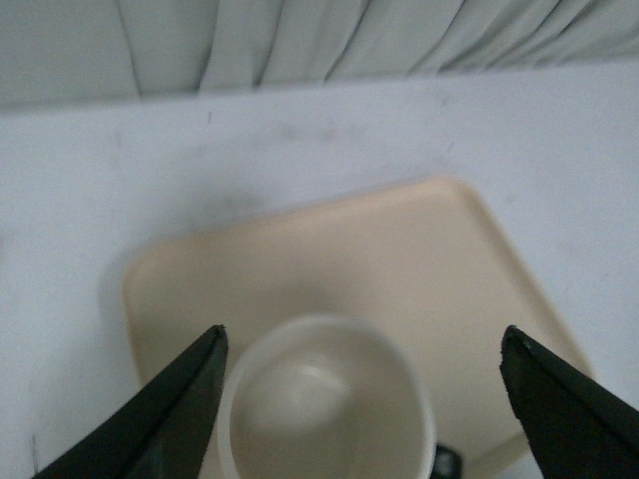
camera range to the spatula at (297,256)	Can't see any spatula.
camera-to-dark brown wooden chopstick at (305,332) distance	No dark brown wooden chopstick in this image.
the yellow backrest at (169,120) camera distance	Can't see any yellow backrest.
